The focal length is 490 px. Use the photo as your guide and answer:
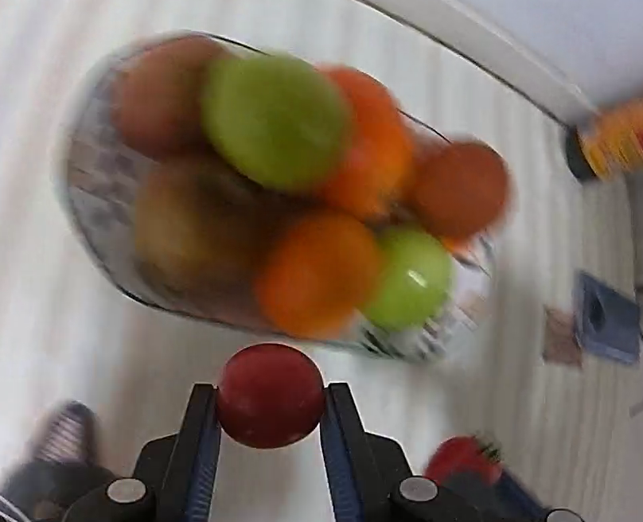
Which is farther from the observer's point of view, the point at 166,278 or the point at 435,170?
the point at 435,170

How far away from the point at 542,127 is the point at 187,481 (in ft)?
1.58

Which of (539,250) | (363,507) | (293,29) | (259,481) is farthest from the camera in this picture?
(539,250)

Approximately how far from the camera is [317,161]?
19.2 centimetres

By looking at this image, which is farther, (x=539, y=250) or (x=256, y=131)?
(x=539, y=250)

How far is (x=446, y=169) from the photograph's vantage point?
0.777 ft

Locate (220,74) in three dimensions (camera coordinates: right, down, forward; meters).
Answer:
(-0.038, -0.073, 0.177)

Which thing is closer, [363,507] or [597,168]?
[363,507]

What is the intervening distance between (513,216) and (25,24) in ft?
1.28

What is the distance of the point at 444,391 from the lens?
0.33 metres

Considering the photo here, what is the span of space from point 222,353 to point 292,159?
119mm

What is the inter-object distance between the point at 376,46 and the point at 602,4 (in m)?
0.20

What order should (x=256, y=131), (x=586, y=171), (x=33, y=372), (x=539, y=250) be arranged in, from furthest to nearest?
(x=586, y=171), (x=539, y=250), (x=33, y=372), (x=256, y=131)

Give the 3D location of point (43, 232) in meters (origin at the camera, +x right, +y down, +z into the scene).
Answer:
(-0.139, -0.015, 0.217)

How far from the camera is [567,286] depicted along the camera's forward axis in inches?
16.81

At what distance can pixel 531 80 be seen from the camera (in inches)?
16.59

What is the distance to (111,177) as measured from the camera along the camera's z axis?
0.744ft

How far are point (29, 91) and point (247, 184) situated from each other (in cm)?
14.1

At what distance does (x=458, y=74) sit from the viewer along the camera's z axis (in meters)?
0.40

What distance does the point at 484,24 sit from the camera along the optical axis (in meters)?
0.37

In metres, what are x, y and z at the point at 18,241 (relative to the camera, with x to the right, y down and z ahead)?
(-0.150, -0.010, 0.209)

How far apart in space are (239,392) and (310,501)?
0.19 metres

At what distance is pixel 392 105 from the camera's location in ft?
0.79
